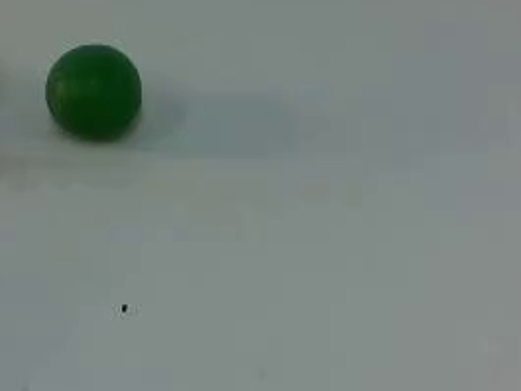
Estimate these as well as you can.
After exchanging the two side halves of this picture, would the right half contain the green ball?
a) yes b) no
a) yes
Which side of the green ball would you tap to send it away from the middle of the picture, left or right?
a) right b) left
a) right
